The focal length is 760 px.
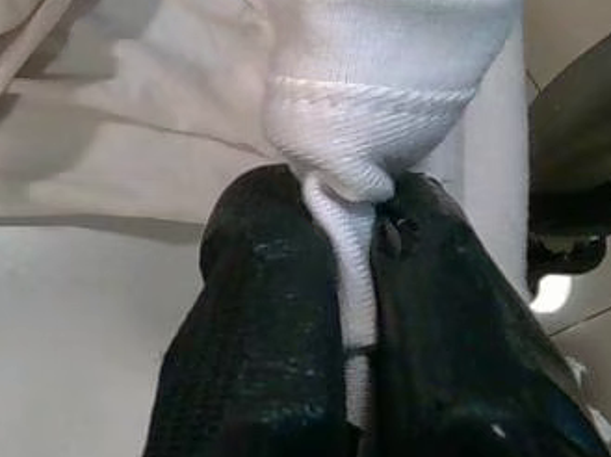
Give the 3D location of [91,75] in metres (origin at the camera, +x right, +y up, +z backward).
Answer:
(-0.070, 0.050, -0.241)

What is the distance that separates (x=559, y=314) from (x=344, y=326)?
899mm

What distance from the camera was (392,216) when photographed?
7.8 cm

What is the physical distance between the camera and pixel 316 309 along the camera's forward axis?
0.066 meters

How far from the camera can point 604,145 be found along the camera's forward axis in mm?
498

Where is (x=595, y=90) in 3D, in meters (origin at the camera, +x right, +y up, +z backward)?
(0.182, 0.087, -0.474)

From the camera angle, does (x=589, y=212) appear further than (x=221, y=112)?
Yes

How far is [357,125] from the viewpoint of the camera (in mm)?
76

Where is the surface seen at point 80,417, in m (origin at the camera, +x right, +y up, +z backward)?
(-0.066, -0.055, -0.224)

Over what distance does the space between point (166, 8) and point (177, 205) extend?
0.233ft

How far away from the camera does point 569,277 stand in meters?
0.927

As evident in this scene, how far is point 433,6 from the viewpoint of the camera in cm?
7.5

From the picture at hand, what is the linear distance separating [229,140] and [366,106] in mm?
156

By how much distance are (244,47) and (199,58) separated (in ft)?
0.050

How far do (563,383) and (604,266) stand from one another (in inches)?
36.32

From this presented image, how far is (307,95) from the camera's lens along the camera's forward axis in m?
0.076

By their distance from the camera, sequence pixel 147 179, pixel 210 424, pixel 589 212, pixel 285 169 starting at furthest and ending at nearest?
pixel 589 212, pixel 147 179, pixel 285 169, pixel 210 424

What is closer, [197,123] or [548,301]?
[197,123]

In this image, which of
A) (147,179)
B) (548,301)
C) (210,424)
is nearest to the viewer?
(210,424)

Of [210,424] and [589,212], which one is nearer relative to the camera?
[210,424]

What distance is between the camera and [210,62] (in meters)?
0.238

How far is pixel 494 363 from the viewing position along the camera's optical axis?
0.208ft

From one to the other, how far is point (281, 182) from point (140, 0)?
0.621ft
